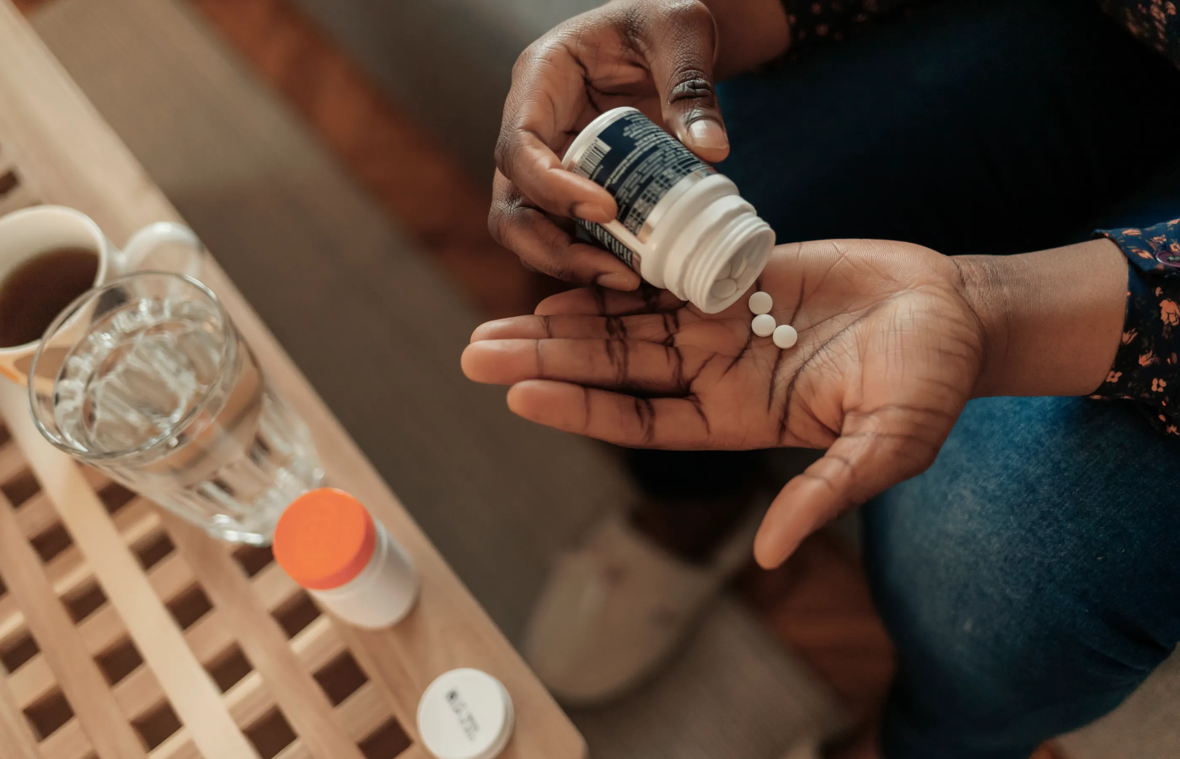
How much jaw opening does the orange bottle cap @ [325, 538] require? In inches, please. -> I'd put it at 1.4 inches.
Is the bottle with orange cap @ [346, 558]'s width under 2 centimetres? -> no
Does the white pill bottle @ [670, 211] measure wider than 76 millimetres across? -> no
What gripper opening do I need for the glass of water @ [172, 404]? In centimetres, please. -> 7.1 centimetres wide.
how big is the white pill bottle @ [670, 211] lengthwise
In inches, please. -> I'd put the white pill bottle @ [670, 211] at 3.0 inches.
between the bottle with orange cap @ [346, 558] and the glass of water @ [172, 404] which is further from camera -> The glass of water is more distant.
